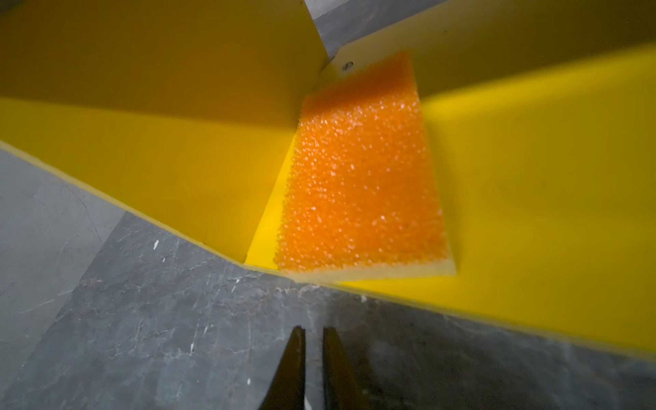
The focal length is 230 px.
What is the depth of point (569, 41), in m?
0.10
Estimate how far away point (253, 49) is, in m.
0.15
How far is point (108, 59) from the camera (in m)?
0.09
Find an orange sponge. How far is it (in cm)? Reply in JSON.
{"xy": [362, 185], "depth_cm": 10.1}
